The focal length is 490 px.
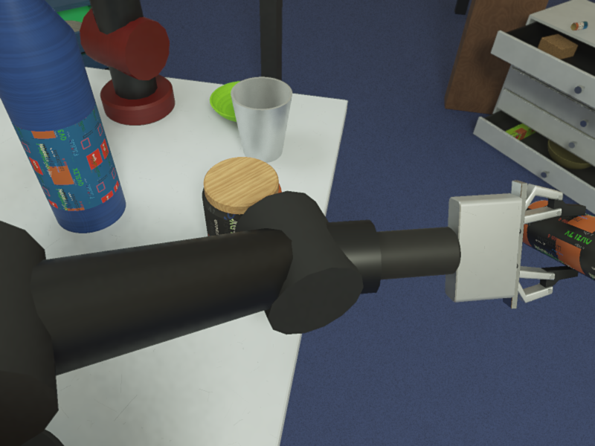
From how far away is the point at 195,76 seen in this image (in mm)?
2350

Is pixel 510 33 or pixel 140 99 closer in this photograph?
pixel 140 99

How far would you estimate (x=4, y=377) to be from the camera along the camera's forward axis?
0.707ft

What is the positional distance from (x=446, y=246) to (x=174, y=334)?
24.8cm

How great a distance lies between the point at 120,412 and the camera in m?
0.463

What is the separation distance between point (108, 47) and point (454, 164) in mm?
1535

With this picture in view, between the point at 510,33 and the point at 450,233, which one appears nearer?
the point at 450,233

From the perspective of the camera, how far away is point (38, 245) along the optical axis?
28.9 cm

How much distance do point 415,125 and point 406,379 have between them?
1.192m

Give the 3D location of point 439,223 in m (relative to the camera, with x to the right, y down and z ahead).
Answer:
(0.498, 0.001, 1.720)

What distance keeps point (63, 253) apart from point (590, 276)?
565mm

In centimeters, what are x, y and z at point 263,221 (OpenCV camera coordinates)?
(-2.9, -0.1, 42.7)

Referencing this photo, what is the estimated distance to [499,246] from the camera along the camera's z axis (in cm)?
45.3

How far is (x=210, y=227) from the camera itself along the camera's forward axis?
55.4 centimetres

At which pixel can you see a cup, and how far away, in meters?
(265, 123), 0.663 meters

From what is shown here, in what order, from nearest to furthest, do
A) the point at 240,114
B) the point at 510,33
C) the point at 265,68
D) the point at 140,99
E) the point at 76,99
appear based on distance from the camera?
the point at 76,99
the point at 240,114
the point at 140,99
the point at 510,33
the point at 265,68

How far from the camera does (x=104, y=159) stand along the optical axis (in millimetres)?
575

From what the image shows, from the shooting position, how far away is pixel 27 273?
261mm
